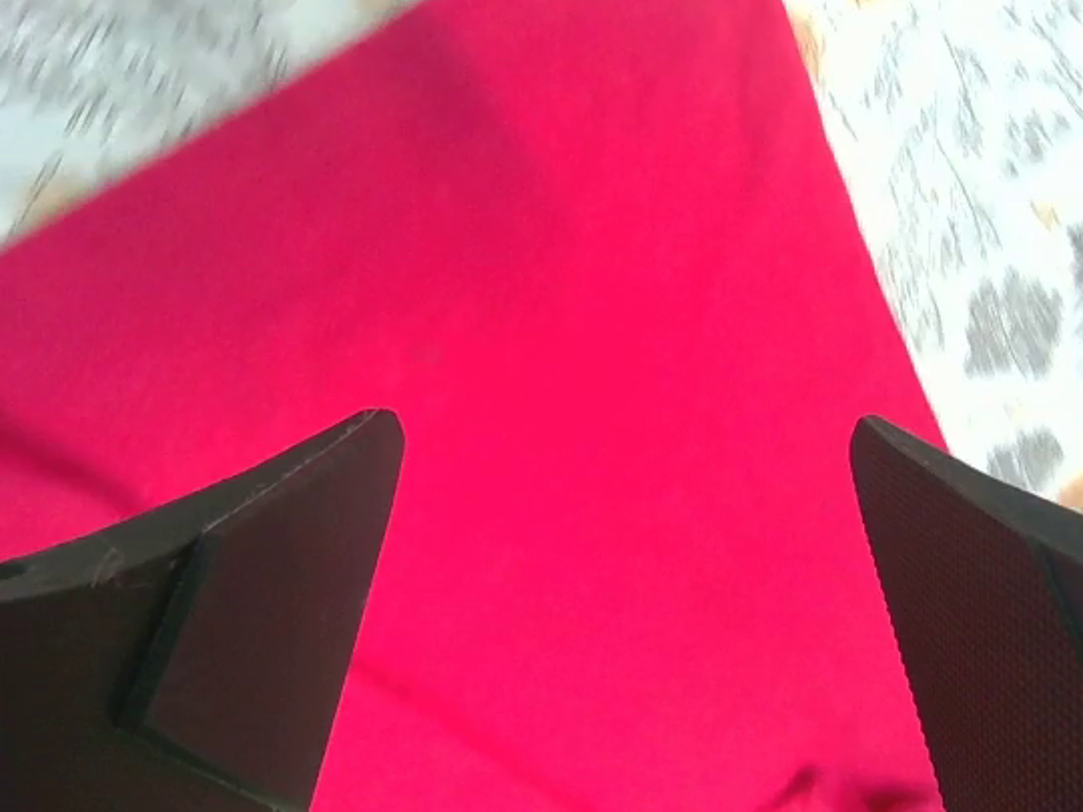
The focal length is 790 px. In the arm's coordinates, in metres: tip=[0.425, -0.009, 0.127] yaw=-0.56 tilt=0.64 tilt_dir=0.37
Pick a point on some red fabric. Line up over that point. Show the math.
Red fabric: pixel (546, 225)
Going straight down, the gripper lands at: (474, 271)
Gap right in the image ≈ 0.024 m
Gap up in the image ≈ 0.013 m
Image right, in the arm's axes = (cos(yaw), sin(yaw)) = (cos(-0.56), sin(-0.56)) = (0.847, -0.531)
Image up, in the arm's axes = (-sin(yaw), cos(yaw)) = (0.531, 0.847)
Move = gap right × image right + gap up × image up = 0.024 × (0.847, -0.531) + 0.013 × (0.531, 0.847) = (0.027, -0.002) m
New position = tip + move = (0.425, -0.009) + (0.027, -0.002) = (0.452, -0.011) m
Distance to move = √(0.027² + (-0.002)²) = 0.027 m
Lined up before moving (within 0.02 m)? 0.027 ≥ 0.02, so no
